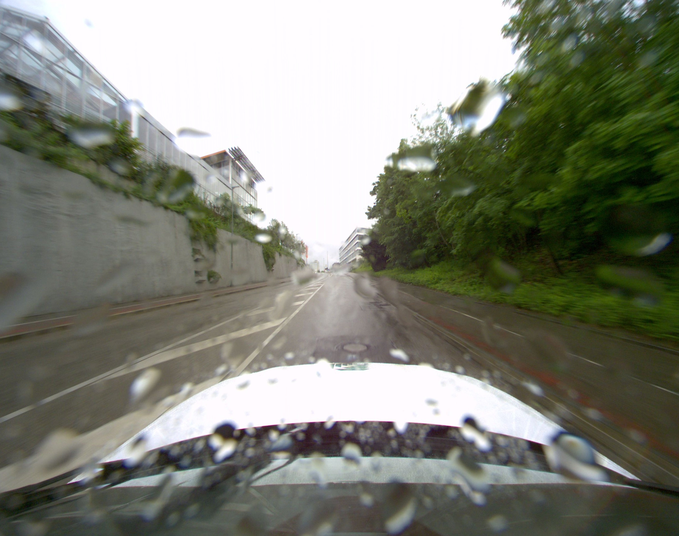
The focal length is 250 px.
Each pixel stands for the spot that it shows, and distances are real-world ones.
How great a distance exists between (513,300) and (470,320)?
8.05ft

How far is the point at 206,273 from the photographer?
17.4 m

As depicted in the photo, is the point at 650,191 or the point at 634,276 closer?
the point at 650,191

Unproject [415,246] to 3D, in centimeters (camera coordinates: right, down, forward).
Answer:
(654, -184, 2327)

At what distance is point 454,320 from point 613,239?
7924 mm

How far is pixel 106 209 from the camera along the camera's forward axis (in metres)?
10.8

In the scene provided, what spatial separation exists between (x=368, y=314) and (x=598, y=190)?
6.45 metres

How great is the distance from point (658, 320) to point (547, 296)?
7.74ft

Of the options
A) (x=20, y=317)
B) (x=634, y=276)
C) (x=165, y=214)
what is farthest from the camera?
(x=165, y=214)

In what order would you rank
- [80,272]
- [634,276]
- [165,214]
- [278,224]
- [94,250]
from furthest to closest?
[278,224] → [165,214] → [94,250] → [80,272] → [634,276]

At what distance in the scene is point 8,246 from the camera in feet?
24.7

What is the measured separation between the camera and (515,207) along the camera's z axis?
7.19 metres

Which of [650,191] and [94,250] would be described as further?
[94,250]

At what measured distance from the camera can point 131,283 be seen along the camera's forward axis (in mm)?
11501

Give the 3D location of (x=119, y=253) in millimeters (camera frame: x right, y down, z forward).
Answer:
(-9783, -560, 11067)

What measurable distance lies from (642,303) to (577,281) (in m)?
3.27

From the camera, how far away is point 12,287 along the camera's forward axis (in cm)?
751

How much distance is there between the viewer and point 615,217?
18.1ft

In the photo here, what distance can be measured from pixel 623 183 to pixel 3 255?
16.1 metres

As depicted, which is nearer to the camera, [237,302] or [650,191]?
[650,191]

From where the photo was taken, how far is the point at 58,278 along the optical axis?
28.4 feet

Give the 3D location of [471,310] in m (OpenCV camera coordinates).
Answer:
(3.82, 1.31, 7.60)

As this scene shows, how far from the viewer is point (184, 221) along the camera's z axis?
15728 millimetres
